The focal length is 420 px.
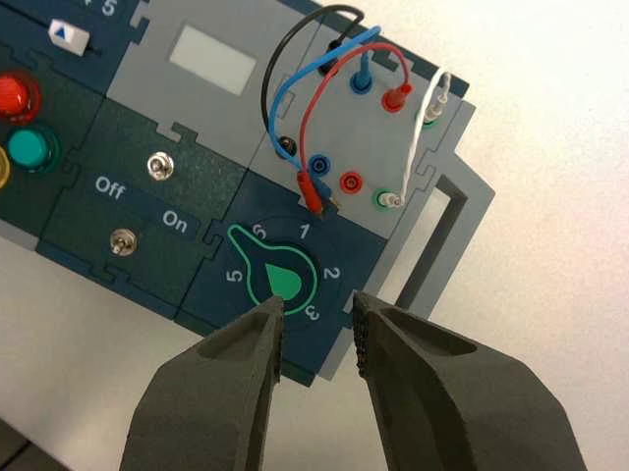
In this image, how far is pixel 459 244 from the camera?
0.884ft

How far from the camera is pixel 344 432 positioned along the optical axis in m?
0.367

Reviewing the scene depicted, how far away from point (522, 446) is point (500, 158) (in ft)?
1.059

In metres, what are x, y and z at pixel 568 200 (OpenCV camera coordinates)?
(0.212, -0.029, 0.360)

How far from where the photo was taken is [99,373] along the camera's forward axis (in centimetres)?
35.3

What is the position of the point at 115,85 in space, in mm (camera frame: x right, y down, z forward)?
(-123, -93, 250)

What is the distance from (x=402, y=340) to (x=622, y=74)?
380mm

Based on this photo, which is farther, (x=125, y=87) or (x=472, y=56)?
(x=472, y=56)

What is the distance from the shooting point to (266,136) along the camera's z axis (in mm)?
257

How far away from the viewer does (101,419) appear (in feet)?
1.168

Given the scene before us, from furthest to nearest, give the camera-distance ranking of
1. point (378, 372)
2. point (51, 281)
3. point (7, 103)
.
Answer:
point (51, 281)
point (7, 103)
point (378, 372)

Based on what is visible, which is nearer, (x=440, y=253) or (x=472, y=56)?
(x=440, y=253)

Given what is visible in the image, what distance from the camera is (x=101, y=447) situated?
14.10 inches

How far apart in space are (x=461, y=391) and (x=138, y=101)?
0.249 m

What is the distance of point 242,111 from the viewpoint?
256 mm

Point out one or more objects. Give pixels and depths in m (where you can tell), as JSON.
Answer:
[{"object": "red wire", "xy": [311, 105]}, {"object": "empty red socket", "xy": [351, 181], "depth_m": 0.261}, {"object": "blue socket", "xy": [320, 162], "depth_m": 0.258}, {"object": "green knob", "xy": [279, 276], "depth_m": 0.245}]

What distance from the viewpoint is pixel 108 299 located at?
1.141ft

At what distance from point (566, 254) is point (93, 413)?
17.00 inches
